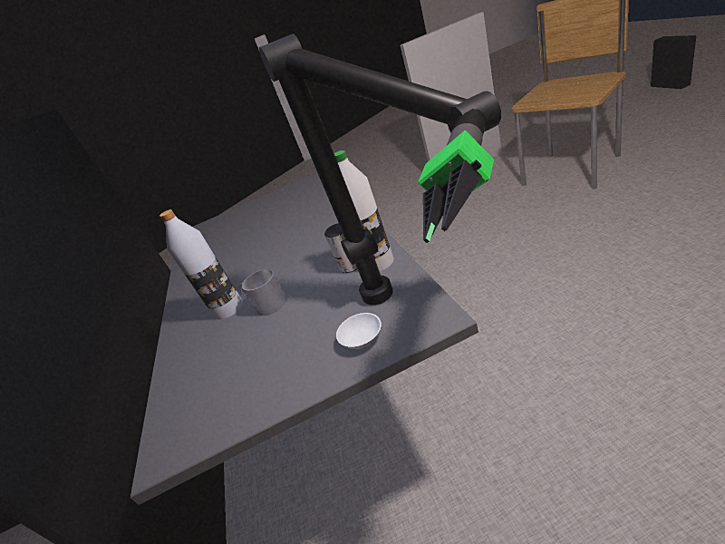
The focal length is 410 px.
Question: Depth check: which is nearer the camera, the spot at pixel (280, 272) or the mug located at (265, 295)? Use a full sentence.
Answer: Measured from the camera, the closer of the spot at pixel (280, 272) and the mug located at (265, 295) is the mug located at (265, 295).

Question: Can you tell how far the spot at pixel (24, 318) is from the camera in centimeters? Use a full sentence.
Answer: By my estimate, the spot at pixel (24, 318) is 85.9 cm from the camera.

Question: Of the two, the bottle located at (200, 267) and the bowl located at (359, 331), which one is farther back? Use a full sentence.
Answer: As for the bottle located at (200, 267) and the bowl located at (359, 331), the farther away is the bottle.

Question: By how much does the camera's distance to the spot at pixel (235, 307) exceed its distance to the spot at pixel (357, 327) in centimeters? Use a full sentence.
Answer: Taking the spot at pixel (357, 327) as the reference, the spot at pixel (235, 307) is farther away by 21.8 cm.

Question: how far away is the spot at pixel (381, 248) from the camera in this shot
(in centimeters) Use a full sentence.
Answer: The spot at pixel (381, 248) has a depth from the camera of 103.1 cm.

Question: what's the gap in depth from the spot at pixel (579, 433) to the spot at pixel (556, 322)
(in centimeters) Use a full sentence.
Answer: The extra depth of the spot at pixel (556, 322) over the spot at pixel (579, 433) is 34.8 cm.

Question: Work out how far the bottle located at (200, 267) is from the bowl located at (359, 331). (in centimeters) Use a full sentence.
Answer: Between the bottle located at (200, 267) and the bowl located at (359, 331), the distance is 44.4 cm.

Question: Now find how far the spot at pixel (24, 318) is from the mug located at (265, 295). (in centimeters) Use a full sentence.
Answer: A string stretched from the mug located at (265, 295) to the spot at pixel (24, 318) would measure 49.6 cm.

